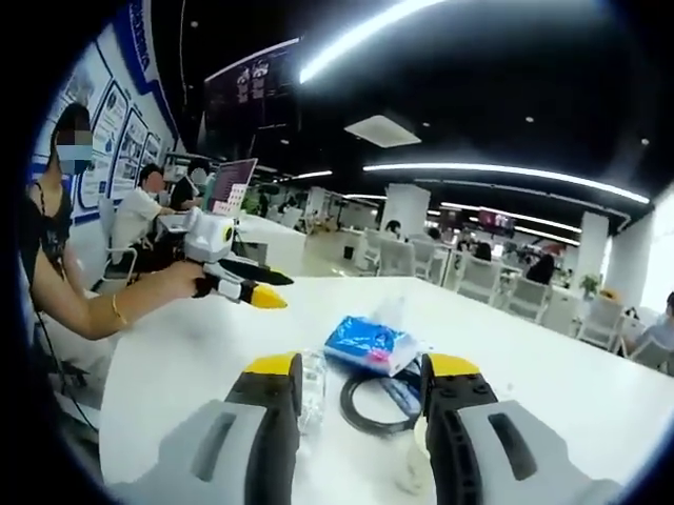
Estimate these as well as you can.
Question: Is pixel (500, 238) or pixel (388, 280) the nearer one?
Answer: pixel (388, 280)

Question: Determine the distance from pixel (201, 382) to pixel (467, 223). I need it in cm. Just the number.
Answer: 428

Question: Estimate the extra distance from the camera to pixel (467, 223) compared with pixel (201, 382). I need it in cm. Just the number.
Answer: 358

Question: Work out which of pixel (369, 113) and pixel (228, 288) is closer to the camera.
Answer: pixel (228, 288)

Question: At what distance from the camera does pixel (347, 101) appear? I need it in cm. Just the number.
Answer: 283

